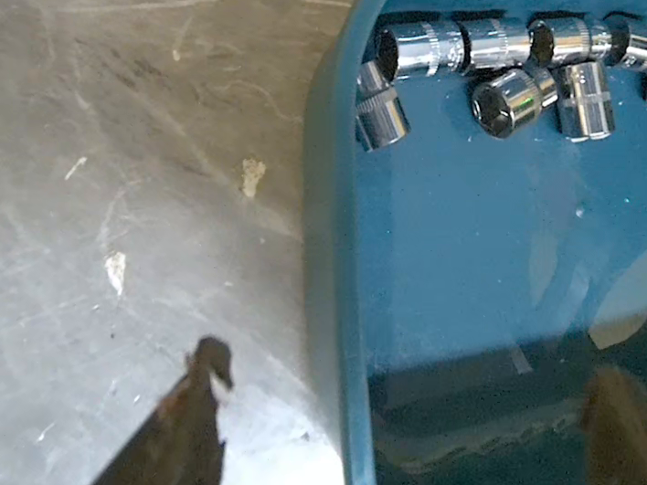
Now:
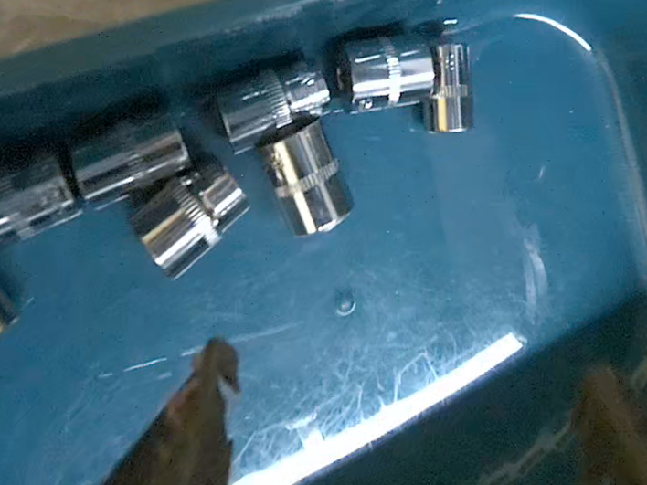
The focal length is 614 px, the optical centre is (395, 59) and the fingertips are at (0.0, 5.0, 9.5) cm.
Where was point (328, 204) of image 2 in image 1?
[602, 118]
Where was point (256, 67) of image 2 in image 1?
[567, 14]
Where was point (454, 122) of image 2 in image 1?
out of view
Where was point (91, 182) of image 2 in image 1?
[477, 49]
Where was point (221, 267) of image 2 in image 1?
[525, 145]
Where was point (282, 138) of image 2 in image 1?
[578, 64]
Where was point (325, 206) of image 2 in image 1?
[600, 119]
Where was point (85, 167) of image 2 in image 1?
[475, 38]
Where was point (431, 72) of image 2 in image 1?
out of view
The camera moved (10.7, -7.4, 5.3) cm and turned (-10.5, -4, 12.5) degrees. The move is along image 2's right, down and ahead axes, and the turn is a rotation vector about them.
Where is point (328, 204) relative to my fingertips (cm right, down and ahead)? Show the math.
Same point in image 1: (602, 118)
Lens distortion: small
Without the rotation = (602, 118) rotated by (10.5, 4, -12.5) degrees = (648, -47)
Shift in x = 648 - 328 = 320 px
Pixels from centre = 648 - 395 = 253 px
Depth = (focal length * move right - pixels from centre * move ahead) / shift = (614 * 10.7 - 253 * 5.3) / 320 = (6569.8 - 1340.9) / 320 = 5228.9 / 320 = 16.3 cm
Right of the camera ~ -1.8 cm
Down from the camera ~ 3.6 cm
Offset = (right, down, depth) - fingertips = (-1.8, 3.6, 16.3) - (0.0, 5.0, 9.5) = (-1.8, -1.4, 6.8) cm
Would closing now pinch that exact spot? no
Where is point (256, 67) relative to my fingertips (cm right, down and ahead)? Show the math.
Same point in image 1: (567, 14)
Lens distortion: small
Without the rotation = (567, 14) rotated by (10.5, 4, -12.5) degrees = (594, -147)
Shift in x = 594 - 256 = 338 px
Pixels from centre = 594 - 395 = 199 px
Depth = (focal length * move right - pixels from centre * move ahead) / shift = (614 * 10.7 - 199 * 5.3) / 338 = (6569.8 - 1054.7) / 338 = 5515.1 / 338 = 16.3 cm
Right of the camera = (x - centre x) * depth / focal length = (256 - 395) * 16.3 / 614 = -3.7 cm
Down from the camera = (y - centre y) * depth / focal length = (67 - 59) * 16.3 / 614 = 0.2 cm
Offset = (right, down, depth) - fingertips = (-3.7, 0.2, 16.3) - (0.0, 5.0, 9.5) = (-3.7, -4.8, 6.8) cm
Would closing now pinch that exact spot? no
